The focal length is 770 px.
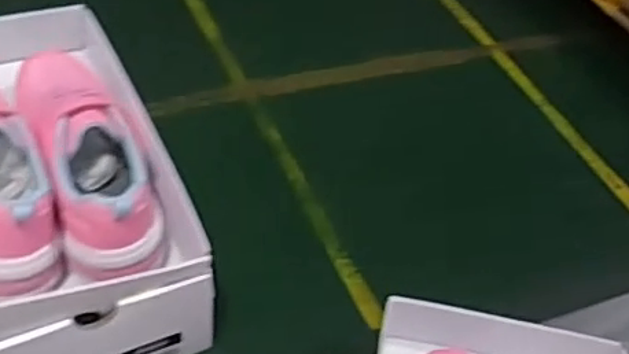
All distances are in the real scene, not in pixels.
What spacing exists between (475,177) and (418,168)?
97mm

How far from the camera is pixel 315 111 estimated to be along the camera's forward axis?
1.222 metres

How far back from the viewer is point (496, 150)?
3.448 feet

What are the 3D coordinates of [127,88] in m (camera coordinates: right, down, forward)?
(-0.167, -0.079, 0.685)

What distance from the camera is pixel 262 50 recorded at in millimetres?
1425

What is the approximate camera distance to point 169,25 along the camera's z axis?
113.0 centimetres

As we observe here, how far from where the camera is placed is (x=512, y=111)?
1019mm

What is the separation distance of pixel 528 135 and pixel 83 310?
0.647 meters

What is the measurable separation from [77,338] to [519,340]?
1.268 ft

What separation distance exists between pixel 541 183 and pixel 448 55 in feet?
0.669

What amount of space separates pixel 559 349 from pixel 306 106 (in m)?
0.653

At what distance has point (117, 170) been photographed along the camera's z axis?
0.615 metres

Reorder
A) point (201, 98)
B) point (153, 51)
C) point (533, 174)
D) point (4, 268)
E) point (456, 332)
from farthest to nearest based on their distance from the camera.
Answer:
point (153, 51)
point (533, 174)
point (201, 98)
point (456, 332)
point (4, 268)

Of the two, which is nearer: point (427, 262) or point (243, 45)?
point (427, 262)

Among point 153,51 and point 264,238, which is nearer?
point 264,238

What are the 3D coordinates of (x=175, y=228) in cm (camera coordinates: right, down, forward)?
(-11.3, 4.2, 62.5)

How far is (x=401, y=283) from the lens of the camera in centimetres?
118.2

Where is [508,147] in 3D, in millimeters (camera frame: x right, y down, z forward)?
(256, -39, 1033)

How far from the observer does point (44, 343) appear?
1.944ft

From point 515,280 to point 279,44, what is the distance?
0.621 meters

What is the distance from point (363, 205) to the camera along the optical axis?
1.208 metres

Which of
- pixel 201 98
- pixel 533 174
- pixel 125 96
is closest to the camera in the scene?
pixel 125 96

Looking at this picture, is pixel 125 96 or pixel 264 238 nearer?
pixel 125 96
